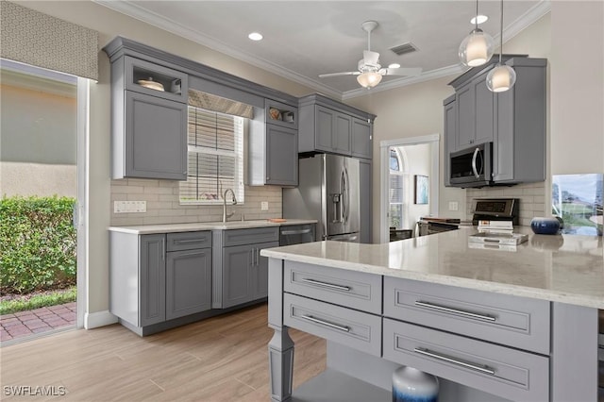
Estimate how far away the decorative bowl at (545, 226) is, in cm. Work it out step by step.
Endpoints: (530, 225), (560, 225)
True span ≈ 22.6 cm
Span in the image = 560 - 530 = 30 px
Focal length ≈ 350 px
Distance from the camera = focal length × true span / span in the image = 350 × 22.6 / 30 = 263.7 cm
